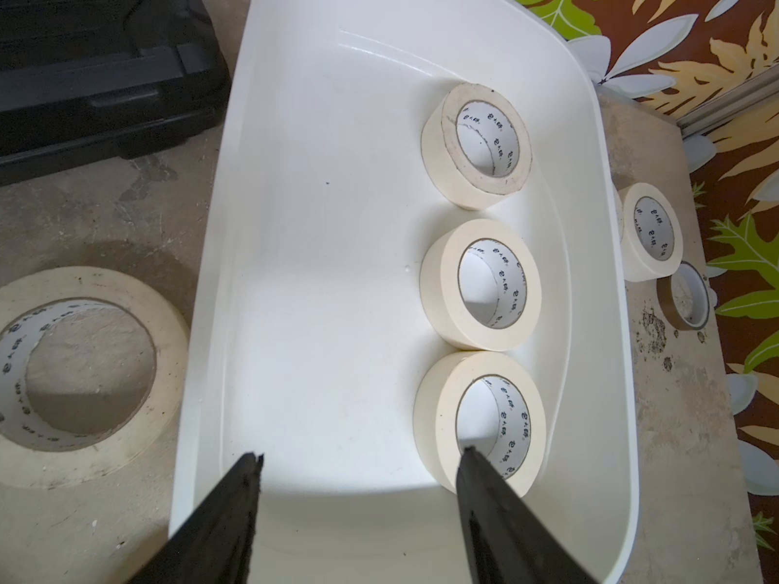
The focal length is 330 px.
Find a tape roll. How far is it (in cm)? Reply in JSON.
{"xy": [474, 136], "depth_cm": 37.8}
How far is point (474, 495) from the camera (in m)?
0.09
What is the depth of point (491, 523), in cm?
7.7
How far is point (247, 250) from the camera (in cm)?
26.2
